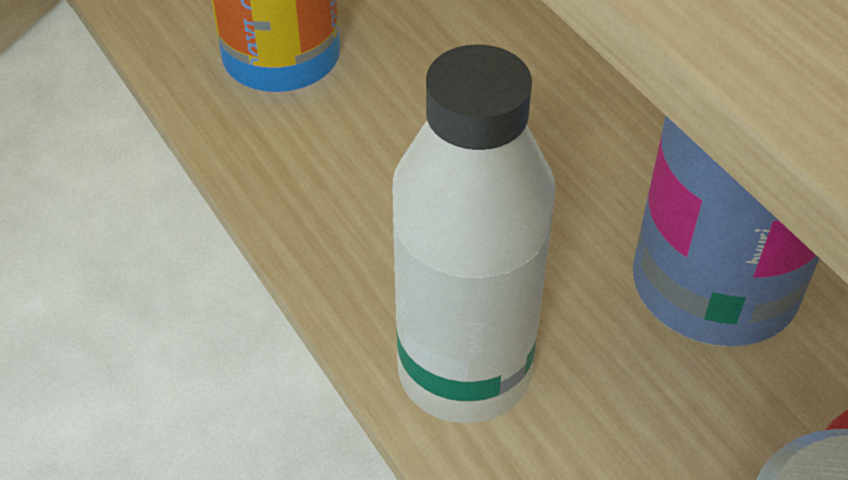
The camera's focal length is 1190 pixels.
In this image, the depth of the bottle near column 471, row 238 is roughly 0.354 m.
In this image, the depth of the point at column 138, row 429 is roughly 0.445 m.
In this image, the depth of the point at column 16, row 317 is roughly 0.477 m.
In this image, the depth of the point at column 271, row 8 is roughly 0.506 m.
